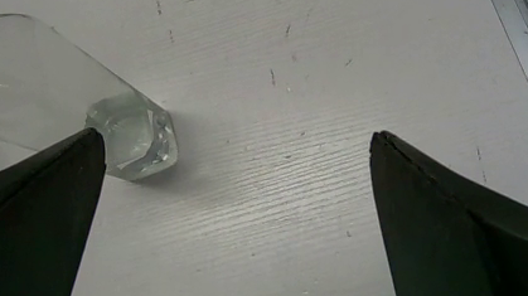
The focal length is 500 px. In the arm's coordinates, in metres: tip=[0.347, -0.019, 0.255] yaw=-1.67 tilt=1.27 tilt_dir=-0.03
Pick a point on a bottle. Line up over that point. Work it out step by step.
Bottle: at (18, 85)
Spot straight below the gripper: (321, 224)
Error right in the picture ≈ -0.128 m
Error up in the picture ≈ 0.050 m
Picture right, in the arm's axes = (cos(yaw), sin(yaw)) = (cos(-1.67), sin(-1.67)) = (-0.099, -0.995)
Picture up, in the arm's axes = (-sin(yaw), cos(yaw)) = (0.995, -0.099)
Move = error right × picture right + error up × picture up = -0.128 × (-0.099, -0.995) + 0.050 × (0.995, -0.099) = (0.062, 0.122) m
Goal = tip + move = (0.347, -0.019) + (0.062, 0.122) = (0.409, 0.103) m
Length of the move = √(0.062² + 0.122²) = 0.137 m
Lined up before the move (within 0.02 m)? 0.137 ≥ 0.02, so no
